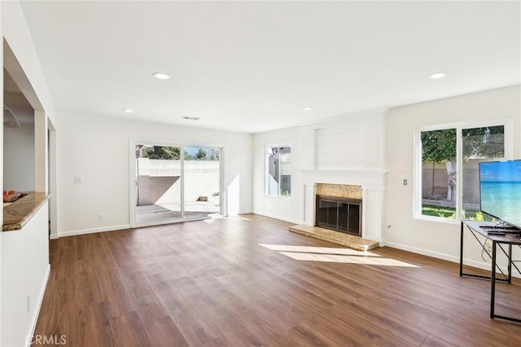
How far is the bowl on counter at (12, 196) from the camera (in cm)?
261.8
